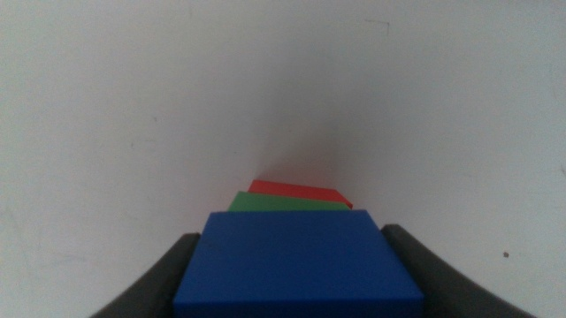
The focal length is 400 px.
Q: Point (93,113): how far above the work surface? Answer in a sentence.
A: Its height is 0.0 inches.
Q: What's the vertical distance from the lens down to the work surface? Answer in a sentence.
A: The camera is at 9.2 inches.
